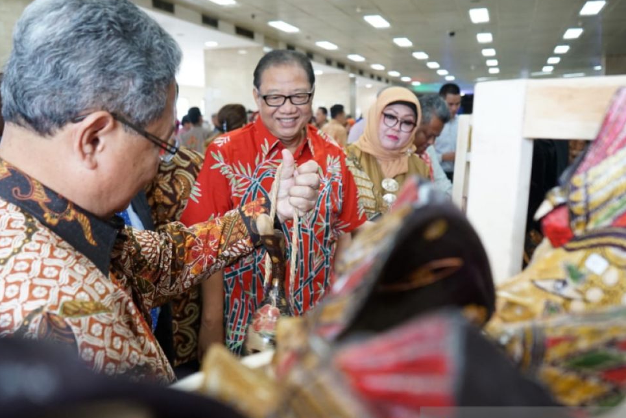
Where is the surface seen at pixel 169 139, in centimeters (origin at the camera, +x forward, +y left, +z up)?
(108, 29, 14)

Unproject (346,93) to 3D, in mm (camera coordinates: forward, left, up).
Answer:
(23245, -1430, 4987)

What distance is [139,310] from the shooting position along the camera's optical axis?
1.13 m

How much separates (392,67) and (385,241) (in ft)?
77.1

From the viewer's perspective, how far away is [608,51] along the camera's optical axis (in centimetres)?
1728

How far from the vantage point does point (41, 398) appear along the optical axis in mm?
260

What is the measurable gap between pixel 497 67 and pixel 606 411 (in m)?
23.2

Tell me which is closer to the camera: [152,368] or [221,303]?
[152,368]

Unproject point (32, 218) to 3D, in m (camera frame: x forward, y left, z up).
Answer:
(0.88, 0.46, -0.02)

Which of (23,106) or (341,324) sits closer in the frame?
(341,324)

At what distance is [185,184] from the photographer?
2.32 meters

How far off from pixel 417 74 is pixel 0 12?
20.7 metres

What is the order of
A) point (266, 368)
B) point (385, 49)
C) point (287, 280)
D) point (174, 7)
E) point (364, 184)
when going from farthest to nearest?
point (385, 49) > point (174, 7) > point (364, 184) > point (287, 280) > point (266, 368)

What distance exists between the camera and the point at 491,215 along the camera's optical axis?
2.82ft

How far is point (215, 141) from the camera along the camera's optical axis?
2253mm

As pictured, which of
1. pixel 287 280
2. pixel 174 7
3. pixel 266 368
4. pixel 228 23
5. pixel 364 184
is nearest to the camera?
pixel 266 368

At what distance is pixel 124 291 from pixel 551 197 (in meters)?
0.73

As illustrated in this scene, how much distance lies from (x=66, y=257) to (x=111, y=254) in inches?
8.6

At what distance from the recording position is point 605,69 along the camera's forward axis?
18.9m

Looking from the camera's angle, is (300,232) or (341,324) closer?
(341,324)

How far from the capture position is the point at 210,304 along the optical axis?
2138 mm

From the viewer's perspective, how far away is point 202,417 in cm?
31

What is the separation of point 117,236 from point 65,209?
207mm
